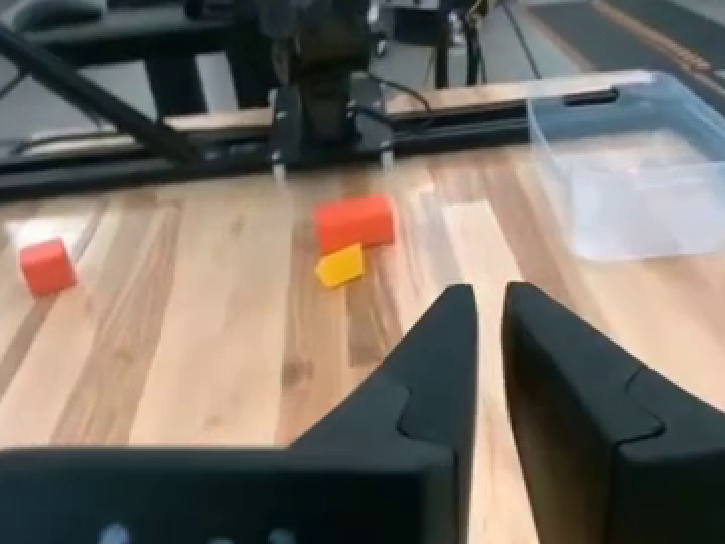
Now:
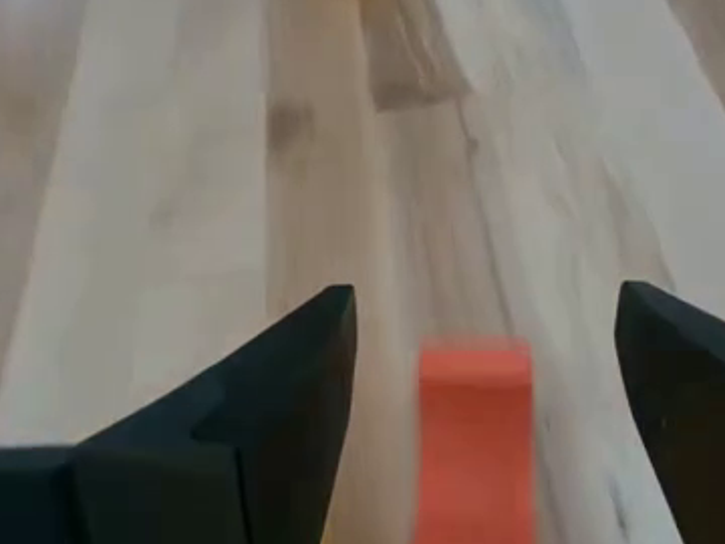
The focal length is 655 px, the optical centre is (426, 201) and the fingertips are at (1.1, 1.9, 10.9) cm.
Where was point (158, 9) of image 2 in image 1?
[216, 298]
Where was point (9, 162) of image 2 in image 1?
[114, 390]
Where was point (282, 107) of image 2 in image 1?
[293, 361]
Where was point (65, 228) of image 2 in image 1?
[148, 431]
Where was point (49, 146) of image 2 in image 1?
[141, 381]
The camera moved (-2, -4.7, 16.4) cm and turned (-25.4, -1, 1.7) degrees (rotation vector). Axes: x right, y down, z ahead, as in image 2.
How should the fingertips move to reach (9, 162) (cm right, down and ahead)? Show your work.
In image 1: (114, 390)
Lens distortion: small
Corrected for the turn = (114, 390) rotated by (25.4, 1, -1.7) degrees = (138, 102)
Disparity in x = 138 - 9 = 129 px
Pixels from centre = 138 - 426 = -288 px
Depth = (focal length * move right - pixels from centre * move ahead) / disparity = (655 * (-2) - (-288) * 16.4) / 129 = (-1310 - (-4723.2)) / 129 = 3413.2 / 129 = 26.5 cm
Right of the camera ~ -17.1 cm
Down from the camera ~ -1.6 cm
Offset = (right, down, depth) - fingertips = (-17.1, -1.6, 26.5) - (1.1, 1.9, 10.9) = (-18.2, -3.5, 15.6) cm
Between the fingers? no
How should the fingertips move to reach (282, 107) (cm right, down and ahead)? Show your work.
In image 1: (293, 361)
Lens distortion: small, but the shift is too small to rely on once the turn is undone
Estimated depth ~ 26.4 cm
Right of the camera = (x - centre x) * depth / focal length = (282 - 426) * 26.4 / 655 = -5.8 cm
Down from the camera = (y - centre y) * depth / focal length = (107 - 201) * 26.4 / 655 = -3.8 cm
Offset = (right, down, depth) - fingertips = (-5.8, -3.8, 26.4) - (1.1, 1.9, 10.9) = (-6.9, -5.7, 15.5) cm
Between the fingers? no
